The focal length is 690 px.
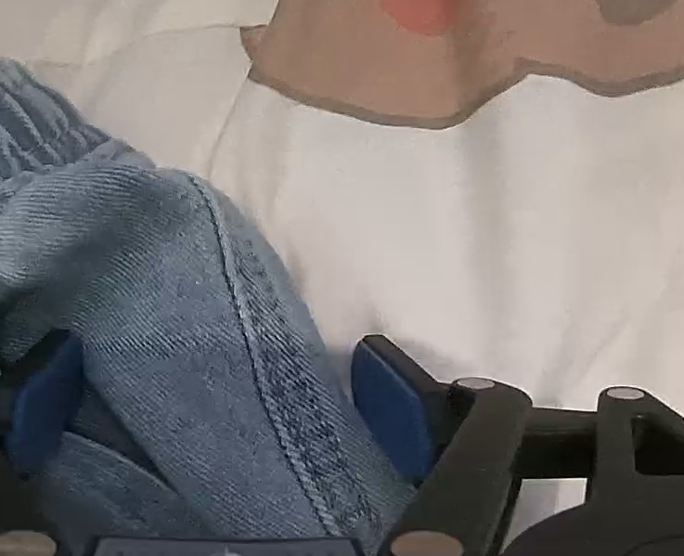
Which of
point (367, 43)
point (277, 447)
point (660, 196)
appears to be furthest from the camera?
point (367, 43)

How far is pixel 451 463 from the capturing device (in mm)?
75

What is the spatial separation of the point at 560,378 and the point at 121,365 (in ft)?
0.284

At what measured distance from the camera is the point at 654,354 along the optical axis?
0.130 meters

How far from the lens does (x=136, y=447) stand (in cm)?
11.7

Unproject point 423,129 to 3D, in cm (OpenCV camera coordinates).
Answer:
(1.9, -3.4, 15.4)

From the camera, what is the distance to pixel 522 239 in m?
0.143

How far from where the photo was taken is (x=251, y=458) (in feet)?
0.365

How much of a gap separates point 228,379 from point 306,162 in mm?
63

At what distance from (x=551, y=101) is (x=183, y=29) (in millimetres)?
99

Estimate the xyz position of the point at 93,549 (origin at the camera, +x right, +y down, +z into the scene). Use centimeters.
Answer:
(-2.1, 2.5, 5.6)

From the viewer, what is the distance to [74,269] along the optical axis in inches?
4.58

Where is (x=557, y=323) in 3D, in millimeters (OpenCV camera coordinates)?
(45, 10, 138)

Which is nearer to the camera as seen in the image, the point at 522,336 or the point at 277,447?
the point at 277,447

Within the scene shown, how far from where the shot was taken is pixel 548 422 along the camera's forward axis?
0.088 m

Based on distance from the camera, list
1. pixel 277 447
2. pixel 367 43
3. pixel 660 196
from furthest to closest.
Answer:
pixel 367 43 > pixel 660 196 > pixel 277 447

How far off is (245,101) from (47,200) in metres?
0.065

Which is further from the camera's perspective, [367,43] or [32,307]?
[367,43]

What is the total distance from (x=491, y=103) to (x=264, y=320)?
7.5 cm

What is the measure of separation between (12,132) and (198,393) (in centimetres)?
6.7

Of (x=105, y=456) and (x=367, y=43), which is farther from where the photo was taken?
(x=367, y=43)

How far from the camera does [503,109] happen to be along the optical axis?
149 millimetres

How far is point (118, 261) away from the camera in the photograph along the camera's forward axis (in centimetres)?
11.9
